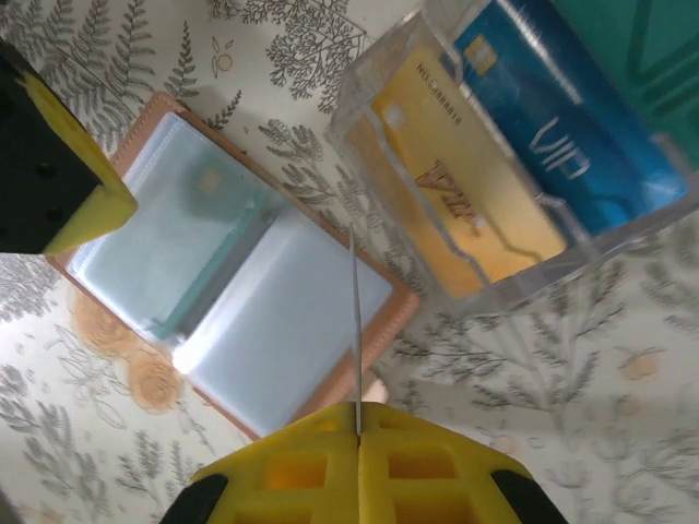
<question>I'd like the distance from the camera to the orange card @ x=448, y=186. A rough figure will do. Spell it out.</question>
<answer>six inches</answer>
<question>I'd like the distance from the camera to the pale teal card @ x=186, y=241. A rough figure will do. Spell it out.</question>
<answer>eight inches</answer>
<question>I'd like the distance from the camera to point x=324, y=295. A rough figure will do. Spell it out.</question>
<answer>eight inches</answer>
<question>I'd like the distance from the camera to the blue card @ x=557, y=142. A rough figure will do. Spell it out.</question>
<answer>six inches</answer>
